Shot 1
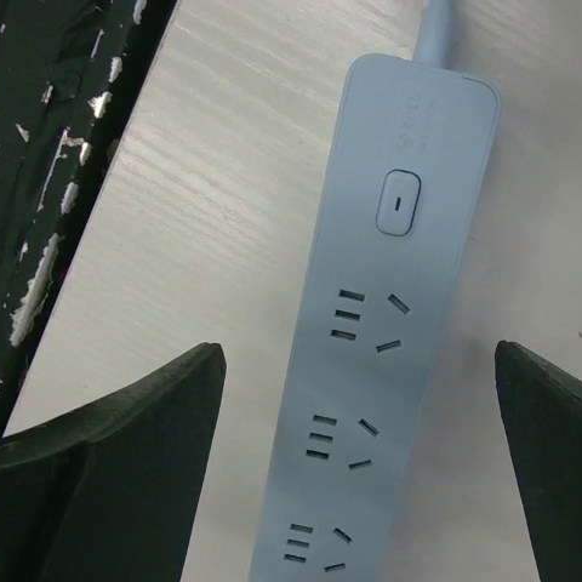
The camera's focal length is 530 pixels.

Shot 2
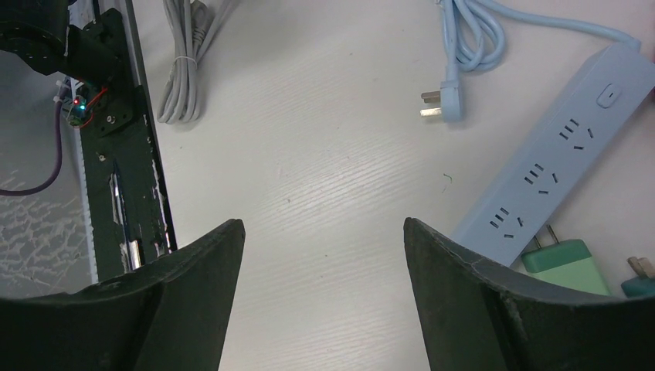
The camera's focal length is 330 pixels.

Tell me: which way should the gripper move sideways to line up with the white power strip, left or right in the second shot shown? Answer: Right
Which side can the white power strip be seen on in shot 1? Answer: Right
